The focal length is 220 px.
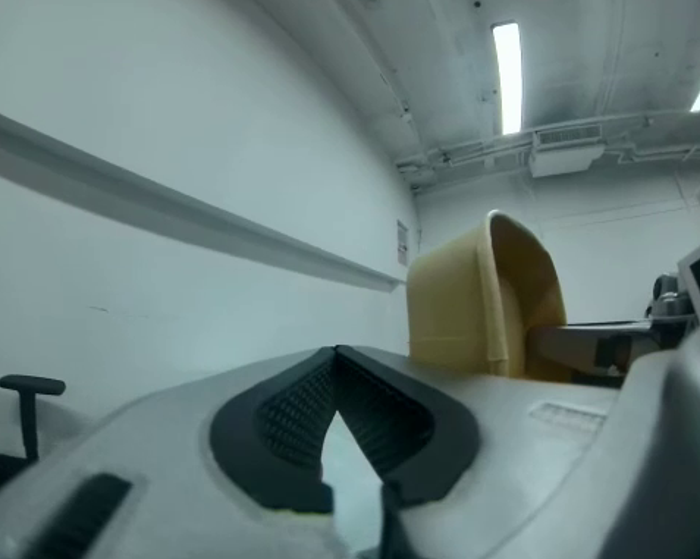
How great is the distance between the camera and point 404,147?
8.049ft

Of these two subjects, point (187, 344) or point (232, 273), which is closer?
point (187, 344)

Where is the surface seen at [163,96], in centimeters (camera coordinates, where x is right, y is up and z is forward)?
(-76.3, 73.7, 52.7)

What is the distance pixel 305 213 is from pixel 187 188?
71.7cm

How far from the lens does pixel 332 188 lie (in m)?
1.539

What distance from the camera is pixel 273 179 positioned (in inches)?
42.31

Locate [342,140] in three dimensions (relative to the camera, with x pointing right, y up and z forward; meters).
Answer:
(-0.043, 1.201, 1.678)

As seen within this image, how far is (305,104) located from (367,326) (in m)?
2.078

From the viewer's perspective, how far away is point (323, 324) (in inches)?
66.88

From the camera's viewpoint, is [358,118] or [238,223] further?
[358,118]

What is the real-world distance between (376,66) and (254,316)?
2.092 m

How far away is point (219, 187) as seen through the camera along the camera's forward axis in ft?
2.672

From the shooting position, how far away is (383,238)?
2304 mm

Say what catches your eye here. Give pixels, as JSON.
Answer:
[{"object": "container", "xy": [483, 302]}]

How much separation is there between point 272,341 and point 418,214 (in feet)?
9.932

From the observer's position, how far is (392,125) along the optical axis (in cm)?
210.7

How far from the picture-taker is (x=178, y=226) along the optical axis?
81.0 centimetres

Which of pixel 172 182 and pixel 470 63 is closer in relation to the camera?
pixel 172 182
